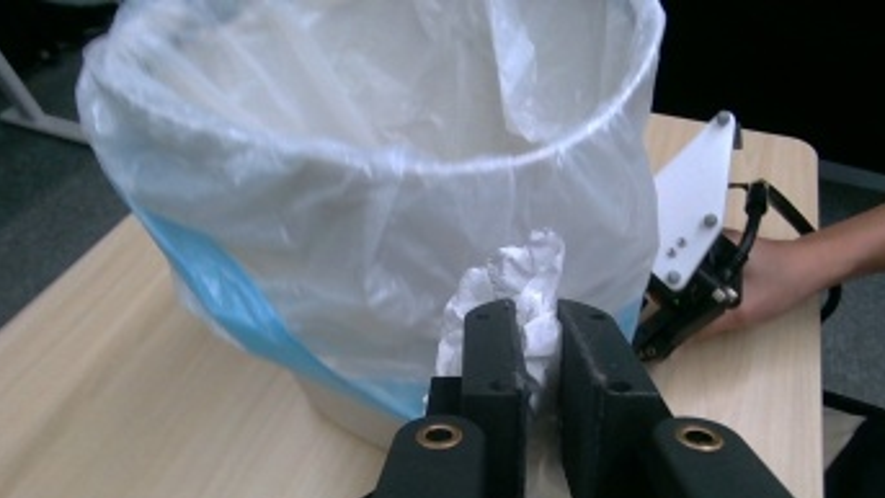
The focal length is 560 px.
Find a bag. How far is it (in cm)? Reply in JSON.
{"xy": [380, 125], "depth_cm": 35.6}
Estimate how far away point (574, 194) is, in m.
0.174
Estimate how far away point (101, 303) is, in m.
0.453
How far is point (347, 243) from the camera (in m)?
0.177
